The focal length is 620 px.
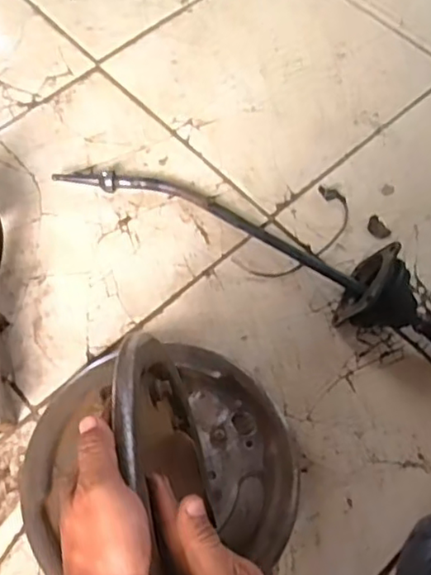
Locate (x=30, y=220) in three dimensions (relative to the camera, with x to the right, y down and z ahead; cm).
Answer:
(-25.6, -9.3, 86.3)

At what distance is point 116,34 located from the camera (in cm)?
98.9

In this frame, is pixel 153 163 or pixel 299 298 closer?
pixel 299 298

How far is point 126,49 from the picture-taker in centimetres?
98.0

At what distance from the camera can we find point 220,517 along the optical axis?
26.40 inches

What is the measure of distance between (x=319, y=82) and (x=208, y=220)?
288 millimetres

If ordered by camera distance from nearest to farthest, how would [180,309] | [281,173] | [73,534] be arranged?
[73,534]
[180,309]
[281,173]

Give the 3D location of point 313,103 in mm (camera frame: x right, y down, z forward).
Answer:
(145, -273, 929)

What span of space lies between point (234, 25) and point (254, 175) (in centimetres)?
27.9

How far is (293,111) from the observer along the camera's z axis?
36.49 inches

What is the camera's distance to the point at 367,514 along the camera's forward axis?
68.5cm

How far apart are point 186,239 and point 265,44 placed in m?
0.36

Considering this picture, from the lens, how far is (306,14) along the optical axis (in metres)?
0.99

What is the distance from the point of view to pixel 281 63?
3.136 ft

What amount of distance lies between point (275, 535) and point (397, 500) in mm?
148

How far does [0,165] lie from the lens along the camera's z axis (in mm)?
905

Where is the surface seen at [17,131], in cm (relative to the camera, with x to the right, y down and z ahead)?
(-29.3, -23.1, 92.8)

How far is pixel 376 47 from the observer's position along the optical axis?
37.89 inches

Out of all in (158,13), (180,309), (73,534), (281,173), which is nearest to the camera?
(73,534)

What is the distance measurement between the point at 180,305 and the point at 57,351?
0.542 feet

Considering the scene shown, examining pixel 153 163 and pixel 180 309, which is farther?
pixel 153 163

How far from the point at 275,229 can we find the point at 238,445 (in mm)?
299

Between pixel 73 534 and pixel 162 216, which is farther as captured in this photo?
pixel 162 216
